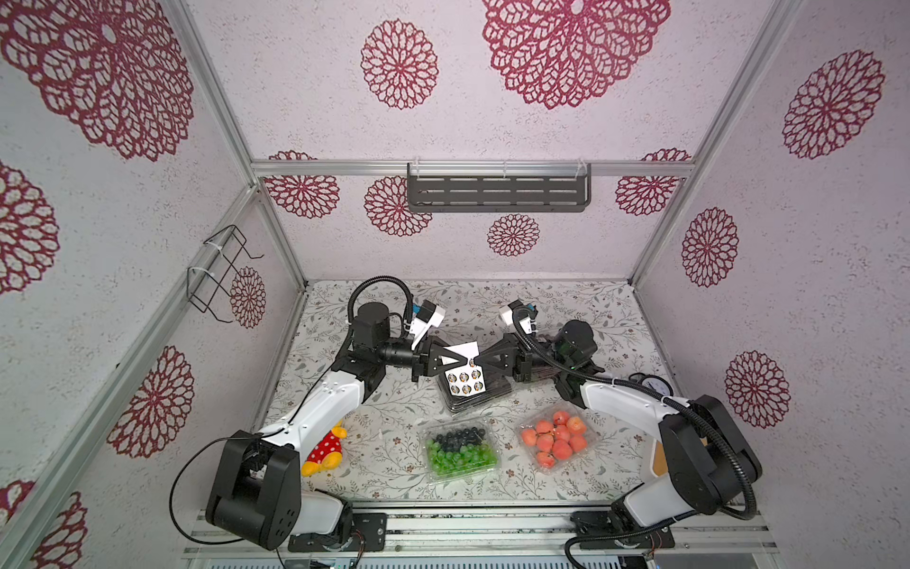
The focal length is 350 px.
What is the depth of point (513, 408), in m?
0.940
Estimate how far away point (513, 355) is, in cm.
67.7
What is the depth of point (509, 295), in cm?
120.3
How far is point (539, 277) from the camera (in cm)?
128.0
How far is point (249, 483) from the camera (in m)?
0.473
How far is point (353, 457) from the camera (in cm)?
85.8
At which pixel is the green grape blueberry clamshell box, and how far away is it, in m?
(452, 451), 0.830 m
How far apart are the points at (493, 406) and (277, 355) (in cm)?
68.6
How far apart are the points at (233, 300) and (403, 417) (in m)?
0.531
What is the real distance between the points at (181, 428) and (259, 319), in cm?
37.2
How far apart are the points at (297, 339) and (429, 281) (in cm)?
46.6
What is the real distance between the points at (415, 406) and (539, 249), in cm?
65.7
